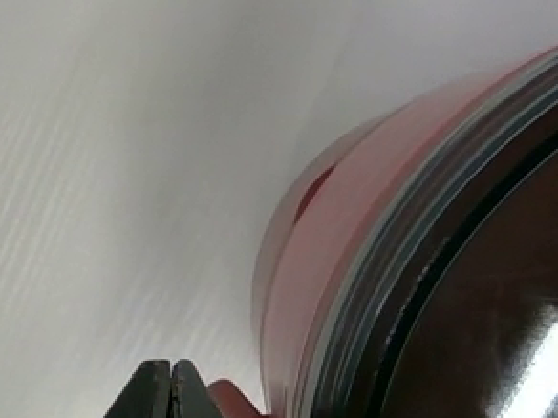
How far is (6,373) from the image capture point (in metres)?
0.28

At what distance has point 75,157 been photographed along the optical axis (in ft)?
0.90

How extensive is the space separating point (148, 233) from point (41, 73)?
7.1 centimetres

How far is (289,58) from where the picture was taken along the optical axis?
281mm

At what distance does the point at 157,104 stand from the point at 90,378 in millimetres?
108

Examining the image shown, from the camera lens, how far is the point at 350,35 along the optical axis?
0.28 m

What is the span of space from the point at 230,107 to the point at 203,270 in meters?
0.06

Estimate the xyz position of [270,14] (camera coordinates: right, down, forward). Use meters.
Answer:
(-0.004, -0.070, 0.280)

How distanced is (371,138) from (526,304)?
154 millimetres

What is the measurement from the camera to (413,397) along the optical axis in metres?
0.13

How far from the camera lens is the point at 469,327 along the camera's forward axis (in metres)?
0.13

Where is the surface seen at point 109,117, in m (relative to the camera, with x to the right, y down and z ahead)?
(-0.063, -0.034, 0.275)

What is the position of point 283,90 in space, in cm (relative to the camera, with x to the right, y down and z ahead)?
(0.1, -4.3, 28.1)

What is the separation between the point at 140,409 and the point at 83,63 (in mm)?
190

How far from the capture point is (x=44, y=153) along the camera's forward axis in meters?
0.27

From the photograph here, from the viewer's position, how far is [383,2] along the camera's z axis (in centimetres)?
28.3

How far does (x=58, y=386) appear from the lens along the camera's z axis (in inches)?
10.93
